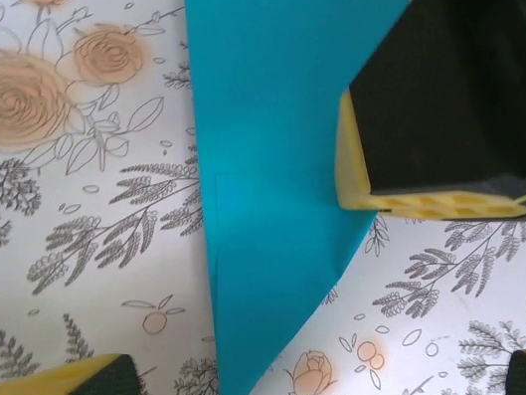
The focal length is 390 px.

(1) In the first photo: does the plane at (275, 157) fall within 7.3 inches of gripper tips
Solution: yes
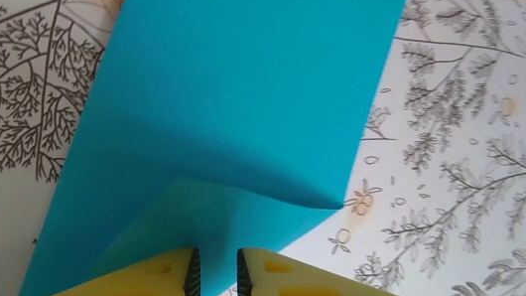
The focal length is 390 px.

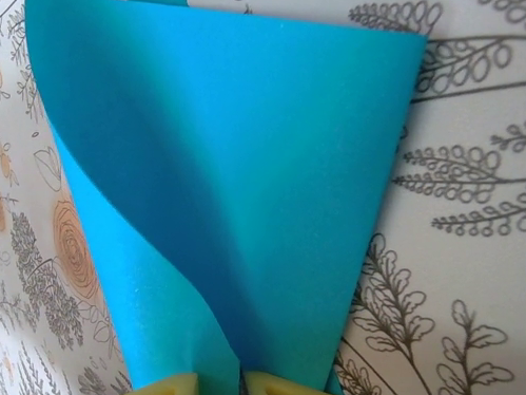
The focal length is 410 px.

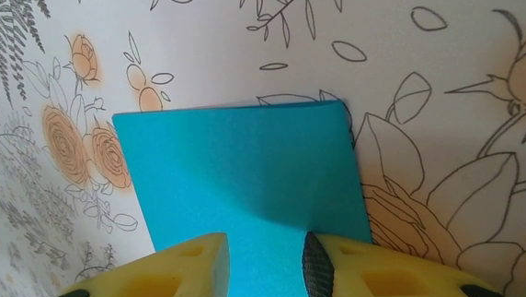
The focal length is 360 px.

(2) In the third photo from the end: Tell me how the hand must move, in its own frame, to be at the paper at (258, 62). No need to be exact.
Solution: right 1 inch, then up 1 inch, then forward 2 inches
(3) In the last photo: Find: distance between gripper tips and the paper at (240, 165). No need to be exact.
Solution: ~1 inch
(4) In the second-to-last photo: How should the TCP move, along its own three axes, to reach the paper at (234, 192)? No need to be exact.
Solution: right 0 inches, then up 2 inches, then forward 0 inches
